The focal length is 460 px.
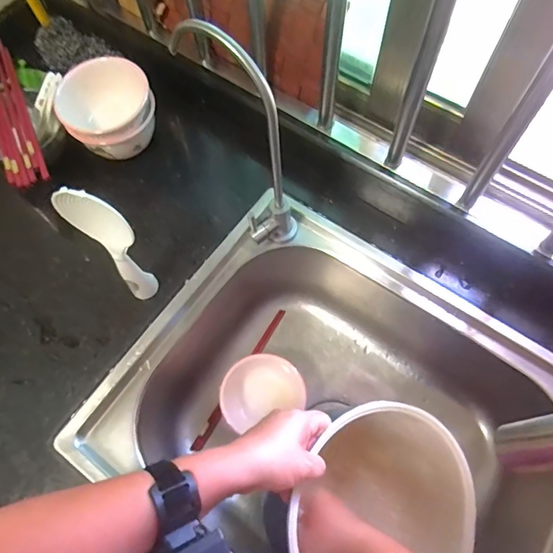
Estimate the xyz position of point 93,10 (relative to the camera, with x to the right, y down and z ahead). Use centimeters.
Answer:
(-27.0, -39.2, 68.1)

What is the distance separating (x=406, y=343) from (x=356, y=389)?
0.102m

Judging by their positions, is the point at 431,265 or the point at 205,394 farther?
the point at 205,394

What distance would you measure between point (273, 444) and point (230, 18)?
49.3 centimetres

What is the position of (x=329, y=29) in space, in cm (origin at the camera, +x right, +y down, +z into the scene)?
(5.2, -24.3, 45.3)

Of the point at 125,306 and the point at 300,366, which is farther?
the point at 300,366

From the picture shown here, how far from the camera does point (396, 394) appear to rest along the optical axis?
0.692m

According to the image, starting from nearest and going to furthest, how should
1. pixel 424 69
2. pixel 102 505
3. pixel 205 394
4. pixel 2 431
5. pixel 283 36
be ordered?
pixel 102 505, pixel 424 69, pixel 2 431, pixel 283 36, pixel 205 394

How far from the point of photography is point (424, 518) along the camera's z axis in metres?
0.549

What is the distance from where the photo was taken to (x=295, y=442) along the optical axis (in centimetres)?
43.3

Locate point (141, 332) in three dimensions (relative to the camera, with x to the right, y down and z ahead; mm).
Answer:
(-159, 65, 539)

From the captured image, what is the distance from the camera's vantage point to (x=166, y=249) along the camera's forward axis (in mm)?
577

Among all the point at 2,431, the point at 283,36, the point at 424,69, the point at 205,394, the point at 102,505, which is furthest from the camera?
the point at 205,394

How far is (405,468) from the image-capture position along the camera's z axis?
574mm

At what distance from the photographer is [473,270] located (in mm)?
555

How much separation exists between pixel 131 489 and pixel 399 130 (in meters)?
0.432

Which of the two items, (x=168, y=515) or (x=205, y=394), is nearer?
(x=168, y=515)

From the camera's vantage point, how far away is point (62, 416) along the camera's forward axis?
1.643ft

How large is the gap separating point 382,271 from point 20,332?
43.8 centimetres

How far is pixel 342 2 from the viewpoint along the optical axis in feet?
1.397

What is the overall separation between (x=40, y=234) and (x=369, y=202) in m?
0.425

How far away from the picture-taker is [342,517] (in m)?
0.466

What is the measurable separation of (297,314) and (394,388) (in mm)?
184
